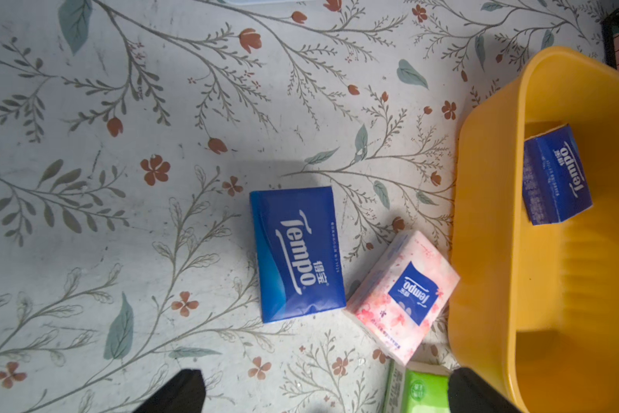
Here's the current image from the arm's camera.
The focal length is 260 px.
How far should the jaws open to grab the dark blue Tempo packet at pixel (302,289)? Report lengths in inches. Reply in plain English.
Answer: The dark blue Tempo packet at pixel (302,289): about 2.0 inches.
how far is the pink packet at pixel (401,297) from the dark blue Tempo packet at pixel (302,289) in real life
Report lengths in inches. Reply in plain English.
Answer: About 2.7 inches apart.
